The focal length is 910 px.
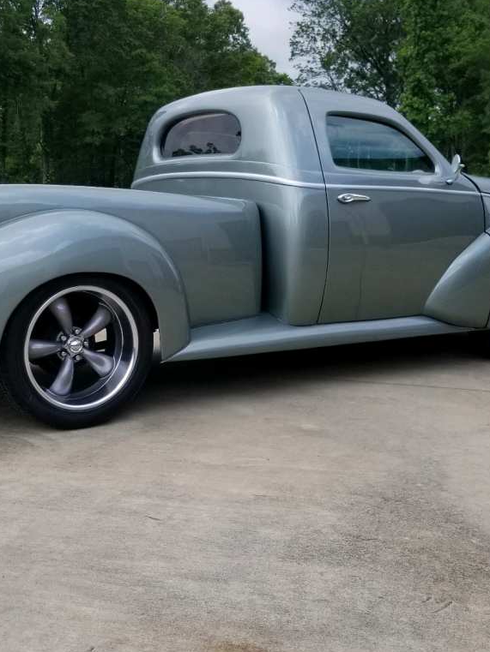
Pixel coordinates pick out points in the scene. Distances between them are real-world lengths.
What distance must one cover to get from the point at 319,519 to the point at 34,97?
139 ft

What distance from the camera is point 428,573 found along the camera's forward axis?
2.66m

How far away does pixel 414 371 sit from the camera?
5457 mm

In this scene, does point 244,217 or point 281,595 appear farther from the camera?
point 244,217

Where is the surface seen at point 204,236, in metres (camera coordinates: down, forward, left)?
(-0.43, 4.38, 0.20)

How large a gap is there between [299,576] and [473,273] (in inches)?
127

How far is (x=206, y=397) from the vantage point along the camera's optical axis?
4702mm

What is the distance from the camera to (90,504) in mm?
3125

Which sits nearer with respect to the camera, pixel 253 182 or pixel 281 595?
pixel 281 595

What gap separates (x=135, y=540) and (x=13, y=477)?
2.52 ft

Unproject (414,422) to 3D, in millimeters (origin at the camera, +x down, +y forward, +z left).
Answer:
(453, 4302, -792)

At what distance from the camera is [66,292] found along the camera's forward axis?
12.8ft

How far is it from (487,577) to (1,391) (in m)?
2.20

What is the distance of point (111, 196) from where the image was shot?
409cm

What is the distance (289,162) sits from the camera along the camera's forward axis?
15.5ft

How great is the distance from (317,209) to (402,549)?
89.1 inches

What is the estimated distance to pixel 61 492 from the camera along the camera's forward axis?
10.6 ft

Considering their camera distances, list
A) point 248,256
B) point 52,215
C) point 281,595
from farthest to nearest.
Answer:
point 248,256 → point 52,215 → point 281,595

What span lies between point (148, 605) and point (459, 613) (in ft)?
2.69

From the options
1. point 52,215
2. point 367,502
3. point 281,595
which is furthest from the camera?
point 52,215

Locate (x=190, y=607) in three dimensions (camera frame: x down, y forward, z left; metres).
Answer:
(0.74, 2.41, 0.14)

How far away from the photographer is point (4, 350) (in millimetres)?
3800

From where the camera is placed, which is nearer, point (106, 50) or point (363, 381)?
point (363, 381)
